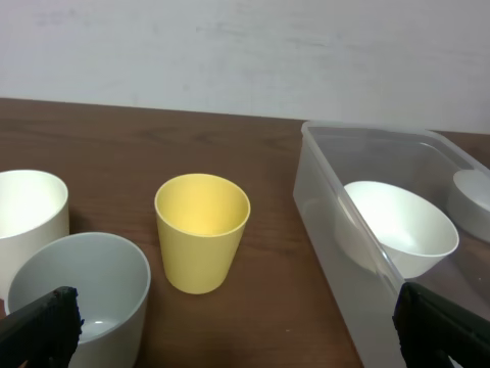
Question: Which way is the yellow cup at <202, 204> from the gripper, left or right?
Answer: Left

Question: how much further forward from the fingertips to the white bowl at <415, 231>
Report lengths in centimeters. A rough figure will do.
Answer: 23 cm

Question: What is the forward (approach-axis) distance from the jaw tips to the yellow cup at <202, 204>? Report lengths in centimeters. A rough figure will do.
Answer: 19 cm

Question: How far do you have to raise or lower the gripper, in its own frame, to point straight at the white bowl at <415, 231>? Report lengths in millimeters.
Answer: Down 132 mm

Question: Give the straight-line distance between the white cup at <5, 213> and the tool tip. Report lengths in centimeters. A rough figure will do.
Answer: 25 cm

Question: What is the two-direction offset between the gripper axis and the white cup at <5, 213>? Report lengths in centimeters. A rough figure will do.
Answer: Left 18 cm, down 7 cm

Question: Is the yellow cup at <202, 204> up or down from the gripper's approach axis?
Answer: Down

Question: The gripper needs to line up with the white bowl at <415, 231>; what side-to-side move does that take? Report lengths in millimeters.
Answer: Right 202 mm

